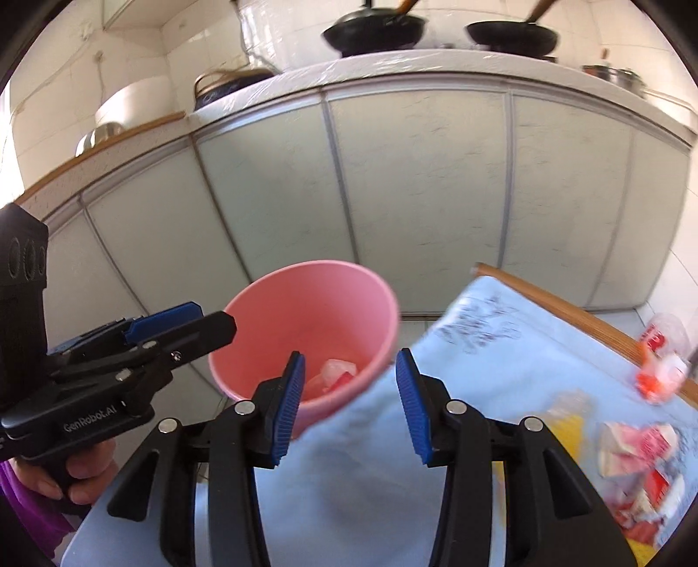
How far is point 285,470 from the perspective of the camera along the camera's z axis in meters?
0.171

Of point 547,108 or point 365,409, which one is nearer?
point 365,409

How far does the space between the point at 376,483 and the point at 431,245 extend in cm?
59.7

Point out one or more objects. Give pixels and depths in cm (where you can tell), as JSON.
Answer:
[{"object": "clear plastic wad", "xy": [333, 371]}, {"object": "light blue tablecloth", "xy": [501, 374], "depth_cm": 20.7}]

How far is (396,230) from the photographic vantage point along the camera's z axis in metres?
0.660

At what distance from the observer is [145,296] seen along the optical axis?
46.7 cm

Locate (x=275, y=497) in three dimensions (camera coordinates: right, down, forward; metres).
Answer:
(-0.058, 0.163, 0.156)

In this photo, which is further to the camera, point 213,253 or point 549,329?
point 213,253

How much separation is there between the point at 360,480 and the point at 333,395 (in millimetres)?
76

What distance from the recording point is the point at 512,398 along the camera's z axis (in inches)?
7.39

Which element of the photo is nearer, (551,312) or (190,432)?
(190,432)

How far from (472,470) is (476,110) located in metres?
0.603

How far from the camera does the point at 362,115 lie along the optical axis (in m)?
0.485

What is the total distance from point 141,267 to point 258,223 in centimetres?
35.7

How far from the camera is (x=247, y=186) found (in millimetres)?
647

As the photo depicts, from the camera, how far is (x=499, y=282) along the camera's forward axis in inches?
11.13

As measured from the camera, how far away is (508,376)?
0.204 m

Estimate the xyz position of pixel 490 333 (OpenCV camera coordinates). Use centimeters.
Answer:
(14.2, 4.5, 24.1)
